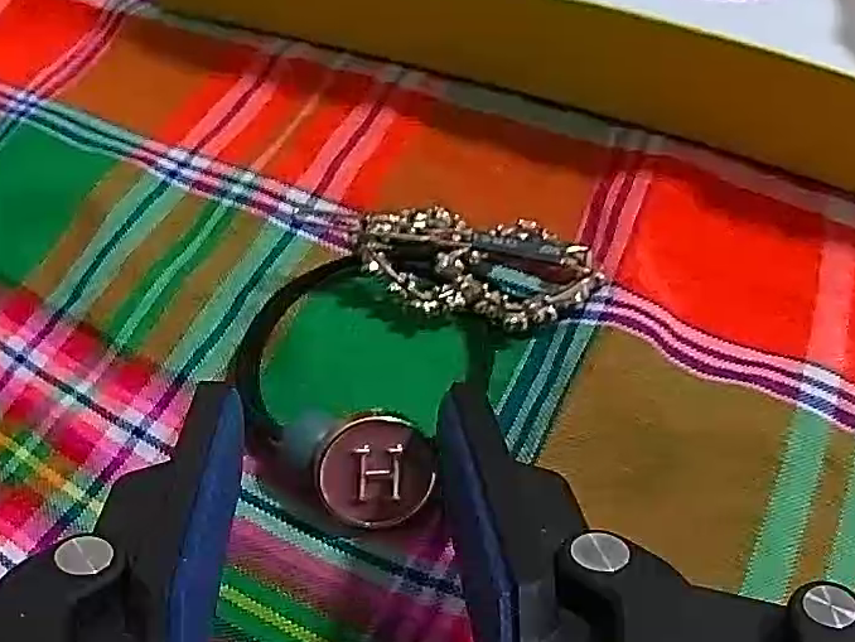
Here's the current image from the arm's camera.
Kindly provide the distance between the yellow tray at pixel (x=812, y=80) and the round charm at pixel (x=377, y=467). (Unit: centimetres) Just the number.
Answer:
12.0
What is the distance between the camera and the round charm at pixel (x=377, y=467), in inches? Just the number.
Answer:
4.8
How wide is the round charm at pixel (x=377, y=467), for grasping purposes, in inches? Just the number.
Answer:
0.8
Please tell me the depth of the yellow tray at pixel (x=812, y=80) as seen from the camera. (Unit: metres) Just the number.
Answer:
0.141
